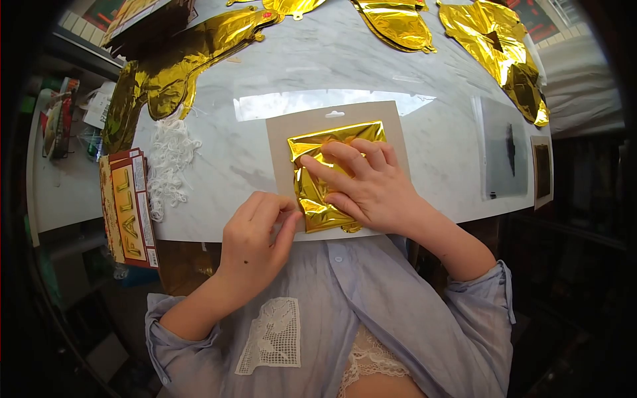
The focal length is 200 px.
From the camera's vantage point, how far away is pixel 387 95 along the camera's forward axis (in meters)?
0.28

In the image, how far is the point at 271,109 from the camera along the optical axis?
26.7 cm

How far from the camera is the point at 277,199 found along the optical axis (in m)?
0.21

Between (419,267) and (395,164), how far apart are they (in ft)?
2.25

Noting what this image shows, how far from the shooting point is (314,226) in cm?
27.7

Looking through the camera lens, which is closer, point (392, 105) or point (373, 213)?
point (373, 213)

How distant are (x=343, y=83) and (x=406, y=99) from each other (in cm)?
10.3

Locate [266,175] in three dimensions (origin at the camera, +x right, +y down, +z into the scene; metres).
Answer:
(-0.077, -0.023, 0.275)

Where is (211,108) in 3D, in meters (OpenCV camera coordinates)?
(-0.168, -0.128, 0.260)

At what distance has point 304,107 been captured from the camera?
268 millimetres

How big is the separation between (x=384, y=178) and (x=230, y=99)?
249mm

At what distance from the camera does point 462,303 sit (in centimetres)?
23.5

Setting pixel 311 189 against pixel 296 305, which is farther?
pixel 311 189

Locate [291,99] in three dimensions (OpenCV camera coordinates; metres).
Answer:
(-0.044, -0.131, 0.267)

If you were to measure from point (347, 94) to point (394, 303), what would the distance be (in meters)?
0.29

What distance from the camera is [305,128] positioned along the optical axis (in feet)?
0.89

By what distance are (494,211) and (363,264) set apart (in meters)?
0.30

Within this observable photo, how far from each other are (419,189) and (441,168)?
57 mm

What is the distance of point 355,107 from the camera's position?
0.27m

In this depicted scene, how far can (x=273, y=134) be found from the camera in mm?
271

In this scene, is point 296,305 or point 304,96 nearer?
point 296,305
